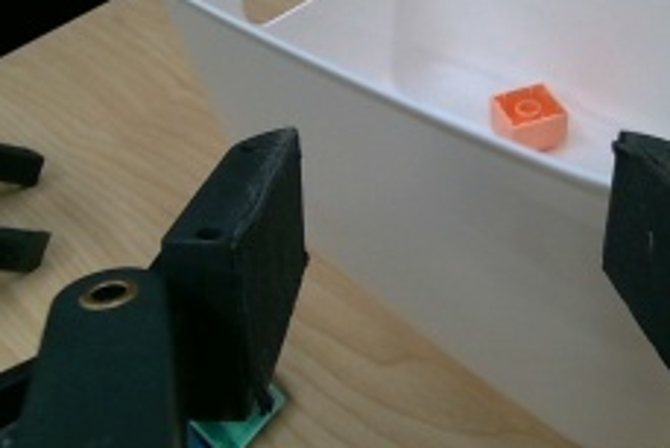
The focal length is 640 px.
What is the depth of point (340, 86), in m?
0.176
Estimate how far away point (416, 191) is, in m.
0.185
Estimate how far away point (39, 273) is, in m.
0.343
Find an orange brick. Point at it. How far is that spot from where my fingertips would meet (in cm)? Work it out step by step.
Where the fingertips would meet: at (455, 195), depth ~ 11.2 cm
Orange brick: at (528, 115), depth ~ 33.1 cm
Ahead = object depth - fingertip depth = 33.1 - 11.2 = 21.9 cm
Right of the fingertips ~ 5.5 cm
Down from the fingertips ~ -2.8 cm
Distance = sqrt(ahead**2 + right**2 + down**2) = sqrt(21.9**2 + 5.5**2 + (-2.8)**2) = 22.8 cm
